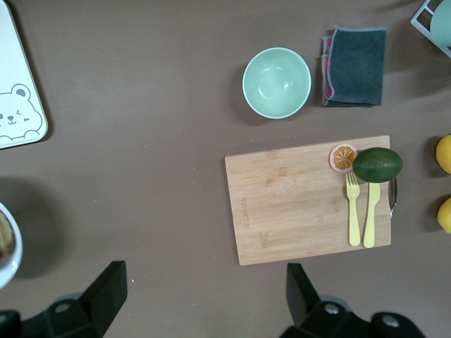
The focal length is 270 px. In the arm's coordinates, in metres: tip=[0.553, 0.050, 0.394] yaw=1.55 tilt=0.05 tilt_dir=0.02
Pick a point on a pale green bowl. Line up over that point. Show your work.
Pale green bowl: pixel (276, 77)
Going straight down, the gripper lands at: (219, 167)
Offset right in the picture ≈ 0.109 m
Offset up in the picture ≈ 0.170 m
Picture right, in the arm's axes = (cos(yaw), sin(yaw)) = (cos(1.55), sin(1.55)) = (0.021, 1.000)
Picture up, in the arm's axes = (-sin(yaw), cos(yaw)) = (-1.000, 0.021)
Move = offset right · picture right + offset up · picture up = 0.109 · (0.021, 1.000) + 0.170 · (-1.000, 0.021) = (-0.168, 0.113) m
Goal = tip + move = (0.553, 0.050) + (-0.168, 0.113) = (0.385, 0.163) m
Distance to move = √((-0.168)² + 0.113²) = 0.202 m
Lined up before moving (within 0.02 m)? 0.202 ≥ 0.02, so no
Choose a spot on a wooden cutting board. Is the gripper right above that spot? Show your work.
Wooden cutting board: pixel (289, 200)
Going straight down, the gripper lands at: (219, 167)
Offset right in the picture ≈ 0.140 m
Offset up in the picture ≈ -0.070 m
Picture right, in the arm's axes = (cos(yaw), sin(yaw)) = (cos(1.55), sin(1.55)) = (0.021, 1.000)
Picture up, in the arm's axes = (-sin(yaw), cos(yaw)) = (-1.000, 0.021)
Move = offset right · picture right + offset up · picture up = 0.140 · (0.021, 1.000) + (-0.070) · (-1.000, 0.021) = (0.073, 0.139) m
Goal = tip + move = (0.553, 0.050) + (0.073, 0.139) = (0.626, 0.189) m
Distance to move = √(0.073² + 0.139²) = 0.157 m
Lined up (within 0.02 m)? 0.157 ≥ 0.02, so no
